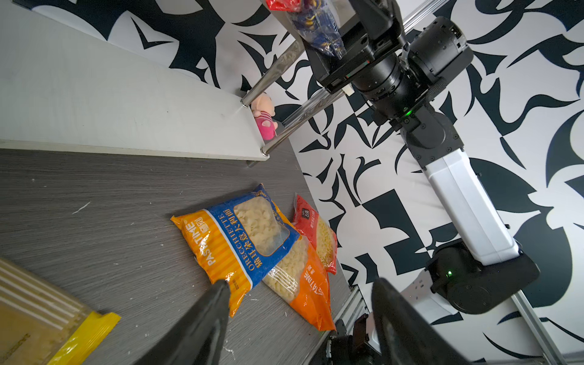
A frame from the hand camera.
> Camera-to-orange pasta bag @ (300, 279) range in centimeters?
49.9 centimeters
